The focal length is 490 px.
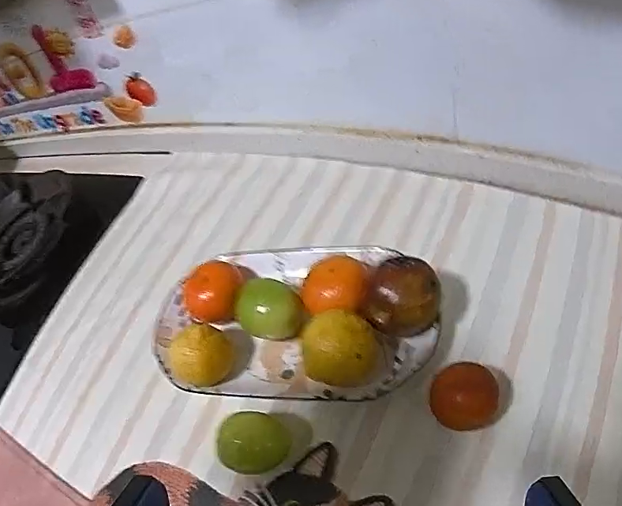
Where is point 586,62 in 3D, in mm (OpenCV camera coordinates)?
(233, -180, 358)

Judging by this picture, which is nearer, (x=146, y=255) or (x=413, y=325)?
(x=413, y=325)

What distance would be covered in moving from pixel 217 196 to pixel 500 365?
40.4cm

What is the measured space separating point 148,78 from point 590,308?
2.007ft

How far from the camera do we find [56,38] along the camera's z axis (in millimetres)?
621

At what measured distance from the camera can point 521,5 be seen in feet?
1.150

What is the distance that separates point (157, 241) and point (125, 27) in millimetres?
294

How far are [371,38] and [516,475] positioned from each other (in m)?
0.416

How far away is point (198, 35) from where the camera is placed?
0.534 m

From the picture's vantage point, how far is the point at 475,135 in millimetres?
488

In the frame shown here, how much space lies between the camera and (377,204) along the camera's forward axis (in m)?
0.536

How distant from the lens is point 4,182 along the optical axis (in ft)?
2.957

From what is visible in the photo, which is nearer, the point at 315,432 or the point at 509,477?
the point at 509,477

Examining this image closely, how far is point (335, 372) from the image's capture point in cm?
36.6

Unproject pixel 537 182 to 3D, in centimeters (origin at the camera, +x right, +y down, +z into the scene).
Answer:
(23.7, -8.3, 47.8)

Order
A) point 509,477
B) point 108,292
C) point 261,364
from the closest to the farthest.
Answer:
point 509,477, point 261,364, point 108,292

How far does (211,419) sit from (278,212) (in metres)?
0.252

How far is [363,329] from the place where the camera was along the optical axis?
371mm

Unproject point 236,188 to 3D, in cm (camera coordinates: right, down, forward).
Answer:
(-9.5, -8.4, 62.1)

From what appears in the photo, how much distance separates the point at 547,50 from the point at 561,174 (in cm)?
14.0

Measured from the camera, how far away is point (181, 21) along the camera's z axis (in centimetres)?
52.5

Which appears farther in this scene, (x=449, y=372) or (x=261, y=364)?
(x=261, y=364)

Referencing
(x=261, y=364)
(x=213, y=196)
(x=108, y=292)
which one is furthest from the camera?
(x=213, y=196)
